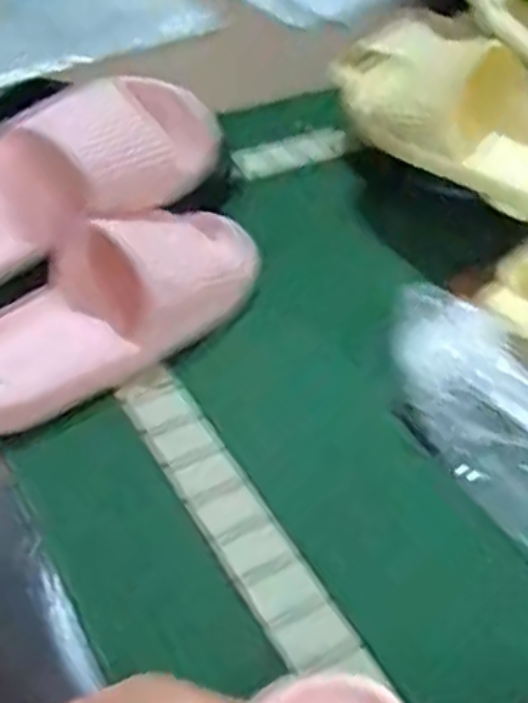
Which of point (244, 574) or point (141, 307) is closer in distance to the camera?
point (244, 574)

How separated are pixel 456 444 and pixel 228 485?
147 mm

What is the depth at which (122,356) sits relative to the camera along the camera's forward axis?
588 millimetres

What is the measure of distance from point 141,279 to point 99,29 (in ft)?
2.139

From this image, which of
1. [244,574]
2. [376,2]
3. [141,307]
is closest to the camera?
[244,574]

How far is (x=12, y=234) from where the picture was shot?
0.645m

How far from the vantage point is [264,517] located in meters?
0.515

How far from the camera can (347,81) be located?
0.768 meters

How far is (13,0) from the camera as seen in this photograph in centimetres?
104.7

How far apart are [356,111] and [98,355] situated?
0.343m

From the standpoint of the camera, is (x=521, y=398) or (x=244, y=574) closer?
(x=244, y=574)

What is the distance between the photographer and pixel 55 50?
110.1 centimetres

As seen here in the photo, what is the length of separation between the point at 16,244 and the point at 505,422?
380 millimetres

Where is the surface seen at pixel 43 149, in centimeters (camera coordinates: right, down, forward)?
(-15.8, -14.5, 61.8)

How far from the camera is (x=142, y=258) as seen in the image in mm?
614

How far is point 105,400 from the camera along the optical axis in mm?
582

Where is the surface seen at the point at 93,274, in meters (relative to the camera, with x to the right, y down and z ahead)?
(-0.119, -0.054, 0.601)

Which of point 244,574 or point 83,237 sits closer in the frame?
point 244,574

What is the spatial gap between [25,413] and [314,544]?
0.724ft

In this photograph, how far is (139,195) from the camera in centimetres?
66.5

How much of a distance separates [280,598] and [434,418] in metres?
0.154

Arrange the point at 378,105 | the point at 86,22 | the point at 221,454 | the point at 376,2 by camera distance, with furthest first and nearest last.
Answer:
the point at 376,2 → the point at 86,22 → the point at 378,105 → the point at 221,454

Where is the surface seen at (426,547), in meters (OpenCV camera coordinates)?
(0.116, 0.139, 0.601)
